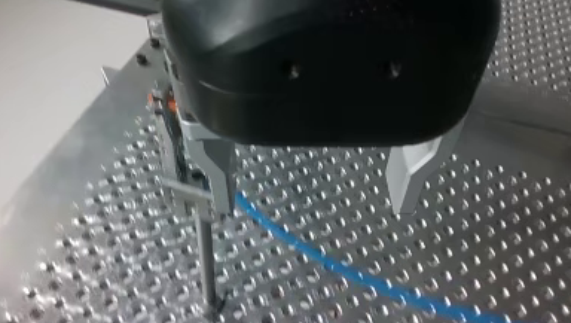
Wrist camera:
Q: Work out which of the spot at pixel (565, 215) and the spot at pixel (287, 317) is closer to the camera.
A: The spot at pixel (287, 317).
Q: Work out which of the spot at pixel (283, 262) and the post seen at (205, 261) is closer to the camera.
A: The post seen at (205, 261).
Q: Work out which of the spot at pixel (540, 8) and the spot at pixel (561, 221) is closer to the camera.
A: The spot at pixel (561, 221).
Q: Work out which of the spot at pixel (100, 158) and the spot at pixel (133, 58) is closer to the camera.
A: The spot at pixel (100, 158).
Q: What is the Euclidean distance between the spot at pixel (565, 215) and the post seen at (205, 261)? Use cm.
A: 29.6 cm.
